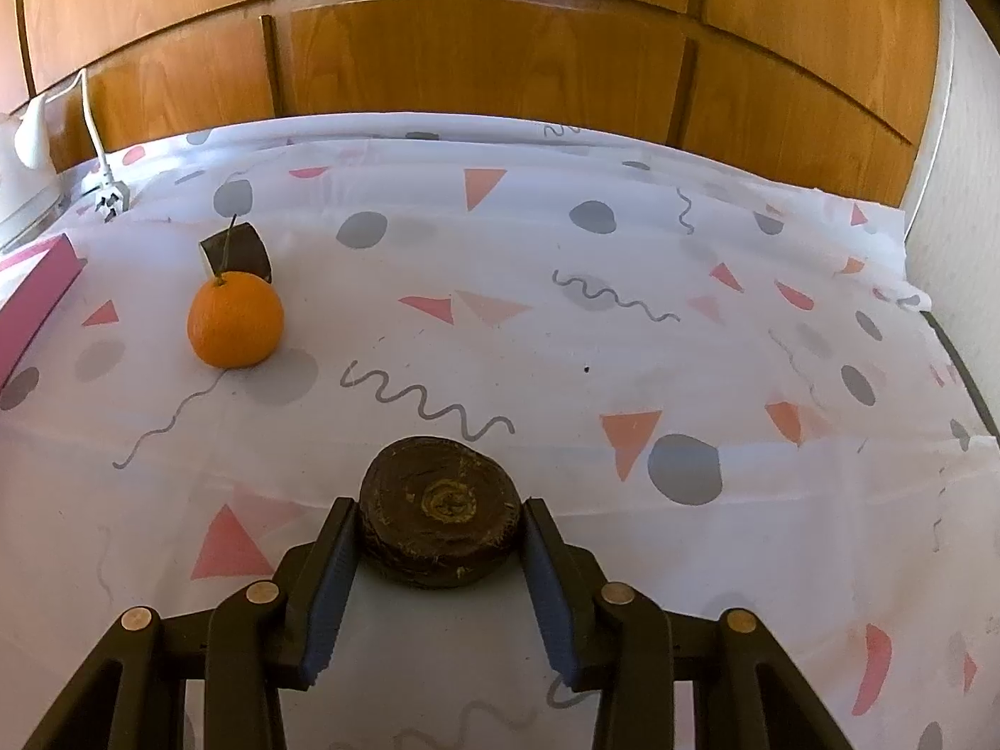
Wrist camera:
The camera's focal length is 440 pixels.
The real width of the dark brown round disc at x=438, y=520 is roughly 0.041 meters.
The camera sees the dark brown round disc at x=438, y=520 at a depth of 0.104 meters.
